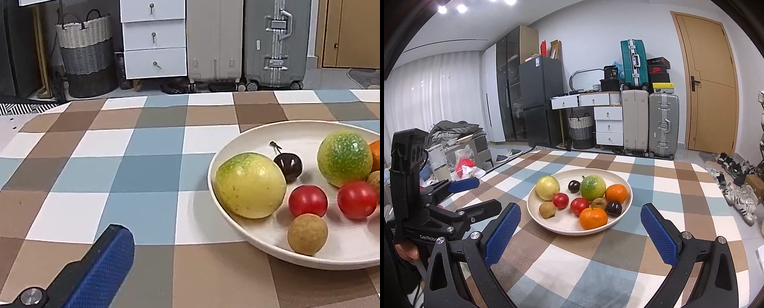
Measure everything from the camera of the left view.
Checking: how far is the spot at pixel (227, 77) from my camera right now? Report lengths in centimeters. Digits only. 169.7
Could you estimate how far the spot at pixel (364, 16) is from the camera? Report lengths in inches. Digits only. 73.7
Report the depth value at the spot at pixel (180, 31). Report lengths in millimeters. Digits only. 1593
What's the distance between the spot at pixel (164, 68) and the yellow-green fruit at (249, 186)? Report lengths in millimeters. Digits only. 1573
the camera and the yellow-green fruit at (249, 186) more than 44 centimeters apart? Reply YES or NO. NO.
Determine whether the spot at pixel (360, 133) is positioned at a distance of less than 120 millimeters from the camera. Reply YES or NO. NO.
